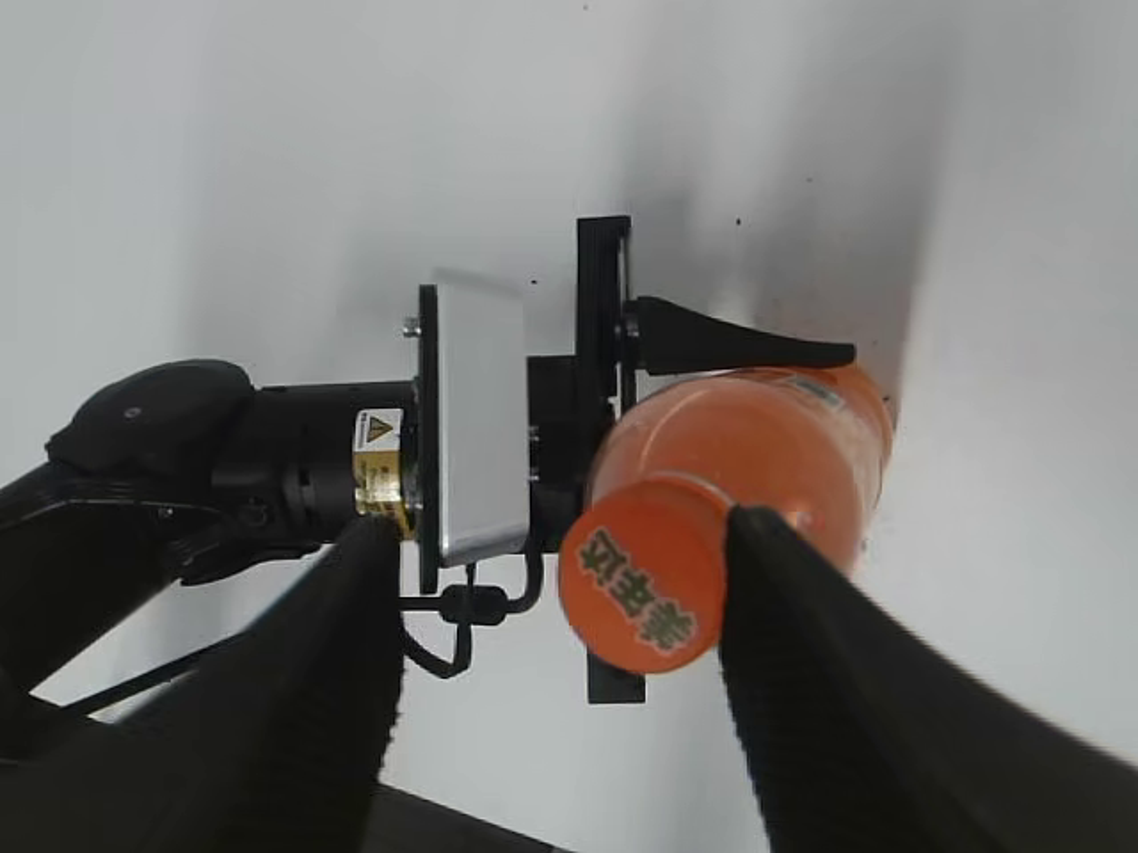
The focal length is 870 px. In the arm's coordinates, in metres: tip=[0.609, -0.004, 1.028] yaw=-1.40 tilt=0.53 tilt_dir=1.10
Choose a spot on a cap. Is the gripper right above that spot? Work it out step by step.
Cap: pixel (646, 569)
Where the gripper would land: (623, 535)
Offset right in the picture ≈ 0.005 m
Offset up in the picture ≈ -0.005 m
Picture right, in the arm's axes = (cos(yaw), sin(yaw)) = (cos(-1.40), sin(-1.40)) = (0.170, -0.985)
Picture up, in the arm's axes = (-sin(yaw), cos(yaw)) = (0.985, 0.170)
Move = offset right * picture right + offset up * picture up = 0.005 * (0.170, -0.985) + (-0.005) * (0.985, 0.170) = (-0.004, -0.006) m
New position = tip + move = (0.609, -0.004) + (-0.004, -0.006) = (0.605, -0.010) m
Length of the move = sqrt((-0.004)^2 + (-0.006)^2) = 0.007 m
Lined up (within 0.02 m)? 0.007 < 0.02, so yes
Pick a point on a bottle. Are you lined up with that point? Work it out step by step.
Bottle: pixel (785, 445)
Where the gripper would land: (623, 535)
Offset right in the picture ≈ 0.019 m
Offset up in the picture ≈ 0.009 m
Picture right, in the arm's axes = (cos(yaw), sin(yaw)) = (cos(-1.40), sin(-1.40)) = (0.170, -0.985)
Picture up, in the arm's axes = (-sin(yaw), cos(yaw)) = (0.985, 0.170)
Move = offset right * picture right + offset up * picture up = 0.019 * (0.170, -0.985) + 0.009 * (0.985, 0.170) = (0.012, -0.017) m
New position = tip + move = (0.609, -0.004) + (0.012, -0.017) = (0.621, -0.021) m
Length of the move = sqrt(0.012^2 + (-0.017)^2) = 0.021 m
Lined up (within 0.02 m)? 0.021 >= 0.02, so no
